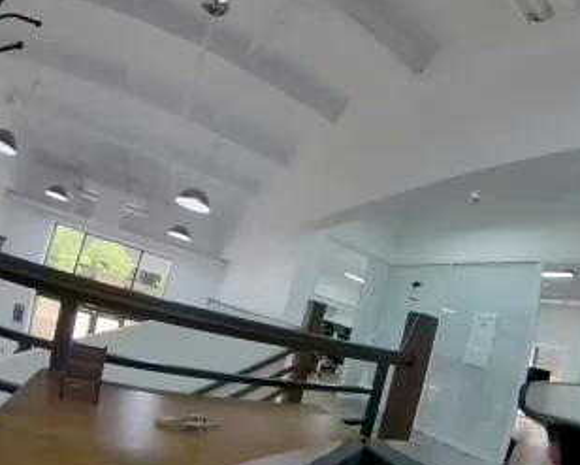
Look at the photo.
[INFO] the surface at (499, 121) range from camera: 142 cm
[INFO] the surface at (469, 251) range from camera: 329 cm
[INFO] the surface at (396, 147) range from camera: 230 cm
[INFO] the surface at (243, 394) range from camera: 237 cm
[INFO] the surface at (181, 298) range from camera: 688 cm
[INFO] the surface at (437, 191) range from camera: 183 cm
